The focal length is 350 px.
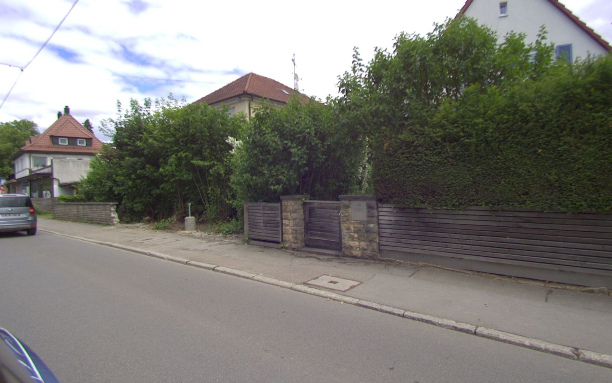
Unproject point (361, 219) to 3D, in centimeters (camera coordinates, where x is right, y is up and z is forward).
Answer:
(109, -53, 690)

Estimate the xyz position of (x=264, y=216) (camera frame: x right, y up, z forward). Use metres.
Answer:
(-1.05, -0.62, 8.67)

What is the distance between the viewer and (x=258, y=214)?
8.78 metres

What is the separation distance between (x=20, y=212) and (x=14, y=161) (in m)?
47.3

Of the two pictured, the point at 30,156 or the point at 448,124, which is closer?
the point at 448,124

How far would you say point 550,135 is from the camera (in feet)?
16.1

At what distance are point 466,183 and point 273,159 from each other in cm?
460

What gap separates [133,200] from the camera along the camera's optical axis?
53.0 feet

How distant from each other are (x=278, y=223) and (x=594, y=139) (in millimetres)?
6024

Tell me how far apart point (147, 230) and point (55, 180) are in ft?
77.7

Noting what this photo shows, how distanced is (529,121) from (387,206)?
2616 mm

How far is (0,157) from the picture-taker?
5589 cm

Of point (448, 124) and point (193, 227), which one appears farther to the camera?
point (193, 227)

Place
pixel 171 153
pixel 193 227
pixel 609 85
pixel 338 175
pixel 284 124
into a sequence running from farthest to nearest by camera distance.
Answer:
pixel 171 153 → pixel 193 227 → pixel 338 175 → pixel 284 124 → pixel 609 85

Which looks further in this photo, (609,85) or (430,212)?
(430,212)

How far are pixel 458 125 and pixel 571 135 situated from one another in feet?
4.95

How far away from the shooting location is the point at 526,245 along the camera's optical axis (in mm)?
5172

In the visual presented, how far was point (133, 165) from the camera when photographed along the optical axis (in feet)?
53.3

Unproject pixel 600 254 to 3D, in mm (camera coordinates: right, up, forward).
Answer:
(3884, -806, 4633)

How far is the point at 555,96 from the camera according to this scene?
494 centimetres

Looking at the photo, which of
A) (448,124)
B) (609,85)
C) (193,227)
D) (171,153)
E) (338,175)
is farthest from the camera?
(171,153)

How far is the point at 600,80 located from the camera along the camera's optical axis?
463 cm

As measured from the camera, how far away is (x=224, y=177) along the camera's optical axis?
13.9 meters
